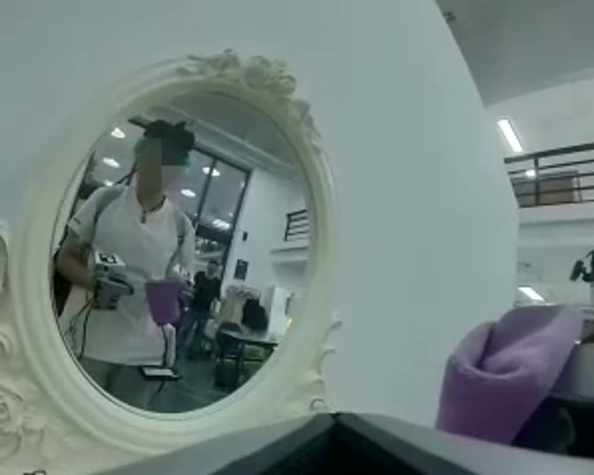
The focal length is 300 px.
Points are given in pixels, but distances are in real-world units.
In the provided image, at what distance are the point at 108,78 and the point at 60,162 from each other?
0.14 metres

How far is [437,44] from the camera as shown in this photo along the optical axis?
43.42 inches

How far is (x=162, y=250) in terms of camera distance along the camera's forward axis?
0.49 meters

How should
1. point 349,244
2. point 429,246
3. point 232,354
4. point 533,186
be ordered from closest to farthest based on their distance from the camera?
1. point 232,354
2. point 349,244
3. point 429,246
4. point 533,186

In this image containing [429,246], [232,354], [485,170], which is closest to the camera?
[232,354]

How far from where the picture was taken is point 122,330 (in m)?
0.43

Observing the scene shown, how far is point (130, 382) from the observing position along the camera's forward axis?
424 mm

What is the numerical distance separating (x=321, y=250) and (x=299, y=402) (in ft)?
1.04

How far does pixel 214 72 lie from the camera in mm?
490

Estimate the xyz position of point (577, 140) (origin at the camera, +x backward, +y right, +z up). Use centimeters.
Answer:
(-359.7, 438.1, 168.5)

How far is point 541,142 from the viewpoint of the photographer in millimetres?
4008

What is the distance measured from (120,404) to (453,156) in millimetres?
1243

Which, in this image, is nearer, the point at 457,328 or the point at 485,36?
the point at 457,328

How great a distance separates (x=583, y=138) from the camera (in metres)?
3.52

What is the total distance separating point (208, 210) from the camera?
1.791ft

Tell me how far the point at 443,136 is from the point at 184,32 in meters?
0.92

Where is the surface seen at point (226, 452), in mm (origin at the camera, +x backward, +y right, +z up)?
(-75, -22, -62)

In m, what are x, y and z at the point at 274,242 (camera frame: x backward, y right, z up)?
(-0.617, -0.047, -0.010)

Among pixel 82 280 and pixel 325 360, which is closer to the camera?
pixel 82 280

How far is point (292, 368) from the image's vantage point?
56.3 cm

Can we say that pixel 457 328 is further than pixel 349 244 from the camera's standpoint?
Yes

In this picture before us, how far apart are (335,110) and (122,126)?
444 millimetres

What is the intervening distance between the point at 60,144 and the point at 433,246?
949 millimetres
